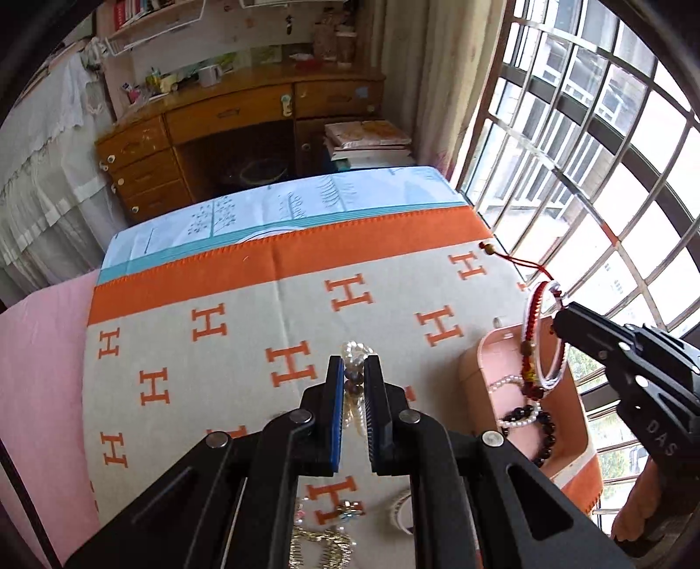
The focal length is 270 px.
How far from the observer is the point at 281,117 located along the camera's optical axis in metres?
0.816

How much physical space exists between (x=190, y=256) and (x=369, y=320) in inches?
10.54

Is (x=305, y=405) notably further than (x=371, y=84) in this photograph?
No

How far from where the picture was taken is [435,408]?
0.251 meters

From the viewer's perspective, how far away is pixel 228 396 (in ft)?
0.810

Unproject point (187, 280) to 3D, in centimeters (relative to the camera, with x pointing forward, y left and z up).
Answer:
(31.8, 21.9, 2.2)

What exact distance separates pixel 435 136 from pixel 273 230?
54.8cm

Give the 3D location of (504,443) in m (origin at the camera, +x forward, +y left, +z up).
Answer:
(0.062, -0.047, -0.044)

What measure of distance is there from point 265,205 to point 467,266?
1.049 feet

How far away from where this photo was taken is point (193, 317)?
291 mm

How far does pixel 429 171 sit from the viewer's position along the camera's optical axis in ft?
1.562

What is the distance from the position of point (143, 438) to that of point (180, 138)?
1.017 m

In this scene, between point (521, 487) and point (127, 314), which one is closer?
point (521, 487)

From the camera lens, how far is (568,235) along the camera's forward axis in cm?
51.3

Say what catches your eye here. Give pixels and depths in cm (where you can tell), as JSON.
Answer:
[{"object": "pearl strand", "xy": [357, 352]}, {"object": "pink tray", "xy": [494, 350], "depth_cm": 28.0}]

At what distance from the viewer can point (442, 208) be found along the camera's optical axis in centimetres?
41.1

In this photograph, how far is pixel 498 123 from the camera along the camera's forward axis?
0.620 metres

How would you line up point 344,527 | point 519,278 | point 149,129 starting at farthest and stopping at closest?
point 149,129
point 519,278
point 344,527
